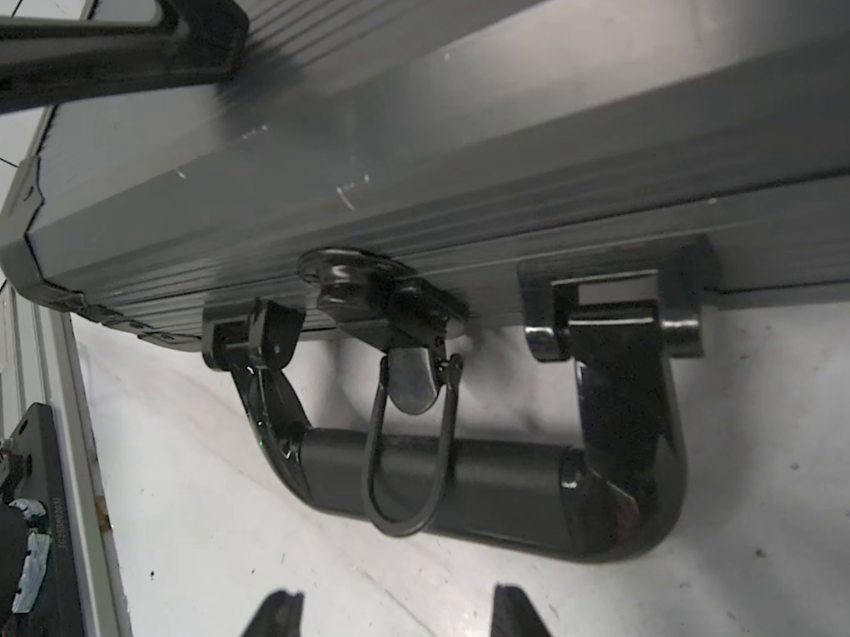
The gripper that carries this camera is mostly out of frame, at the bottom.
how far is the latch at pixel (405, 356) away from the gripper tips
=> approximately 73 mm
